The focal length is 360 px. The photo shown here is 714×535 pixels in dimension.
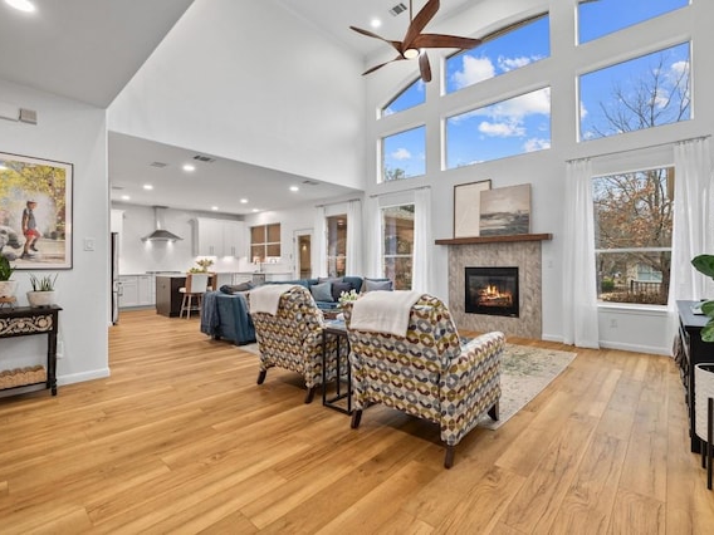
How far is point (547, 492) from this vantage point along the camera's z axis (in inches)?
70.5

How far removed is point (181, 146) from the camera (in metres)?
4.67

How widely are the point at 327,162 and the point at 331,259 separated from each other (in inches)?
106

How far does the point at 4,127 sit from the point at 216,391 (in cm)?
295

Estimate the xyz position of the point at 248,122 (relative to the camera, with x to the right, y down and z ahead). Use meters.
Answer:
(-1.65, -2.20, 5.43)

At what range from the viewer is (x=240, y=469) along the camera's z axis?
6.57ft

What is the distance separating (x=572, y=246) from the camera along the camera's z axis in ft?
16.3

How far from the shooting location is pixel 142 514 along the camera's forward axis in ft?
5.38

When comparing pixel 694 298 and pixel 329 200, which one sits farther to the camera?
pixel 329 200

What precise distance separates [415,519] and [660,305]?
4.74 m

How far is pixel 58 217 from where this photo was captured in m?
3.38

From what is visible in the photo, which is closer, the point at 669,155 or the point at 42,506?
the point at 42,506

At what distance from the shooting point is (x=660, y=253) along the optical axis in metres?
4.60

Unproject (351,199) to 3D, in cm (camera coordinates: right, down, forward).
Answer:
(-13, -154, 804)

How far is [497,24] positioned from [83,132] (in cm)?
613

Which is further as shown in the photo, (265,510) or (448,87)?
(448,87)

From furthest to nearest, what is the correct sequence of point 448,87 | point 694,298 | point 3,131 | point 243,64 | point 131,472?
point 448,87, point 243,64, point 694,298, point 3,131, point 131,472

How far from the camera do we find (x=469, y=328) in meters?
6.16

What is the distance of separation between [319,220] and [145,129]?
475 cm

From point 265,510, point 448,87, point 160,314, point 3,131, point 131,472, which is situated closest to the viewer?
point 265,510

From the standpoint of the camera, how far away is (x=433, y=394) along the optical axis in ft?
6.81

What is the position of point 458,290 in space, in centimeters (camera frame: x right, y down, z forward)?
(178, 41, 630)

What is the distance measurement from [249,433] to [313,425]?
1.44 feet
